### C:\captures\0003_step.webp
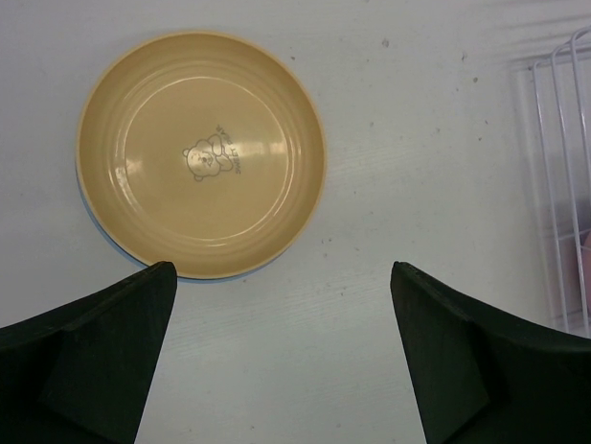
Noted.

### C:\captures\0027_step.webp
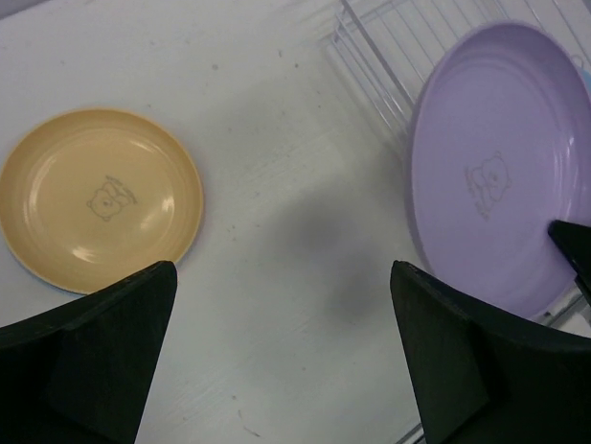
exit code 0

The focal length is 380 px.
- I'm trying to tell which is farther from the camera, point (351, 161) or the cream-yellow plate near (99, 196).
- point (351, 161)
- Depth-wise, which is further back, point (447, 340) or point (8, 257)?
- point (8, 257)
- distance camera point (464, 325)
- roughly 8.6 cm
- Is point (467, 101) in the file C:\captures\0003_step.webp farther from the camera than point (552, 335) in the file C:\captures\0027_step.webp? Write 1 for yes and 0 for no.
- 1
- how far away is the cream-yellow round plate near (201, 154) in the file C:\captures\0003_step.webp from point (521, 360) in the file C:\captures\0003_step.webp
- roughly 30.7 cm
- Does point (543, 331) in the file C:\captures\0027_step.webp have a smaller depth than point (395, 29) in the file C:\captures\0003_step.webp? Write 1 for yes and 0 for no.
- 1
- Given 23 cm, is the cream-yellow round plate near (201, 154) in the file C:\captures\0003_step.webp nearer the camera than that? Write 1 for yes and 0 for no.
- 0
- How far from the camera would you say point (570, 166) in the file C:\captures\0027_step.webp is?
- roughly 29.8 cm
